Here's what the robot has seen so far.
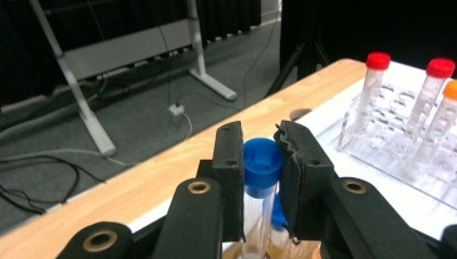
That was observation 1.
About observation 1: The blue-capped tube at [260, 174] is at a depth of 0.09 meters.
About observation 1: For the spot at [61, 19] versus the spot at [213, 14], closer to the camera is the spot at [61, 19].
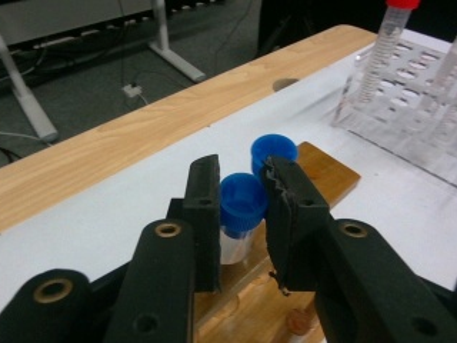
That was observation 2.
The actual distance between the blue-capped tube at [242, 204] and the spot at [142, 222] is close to 0.16 meters.
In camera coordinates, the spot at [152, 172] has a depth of 0.27 meters.
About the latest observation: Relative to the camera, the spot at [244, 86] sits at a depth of 0.41 meters.
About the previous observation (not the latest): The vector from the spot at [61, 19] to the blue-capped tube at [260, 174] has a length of 1.88 meters.
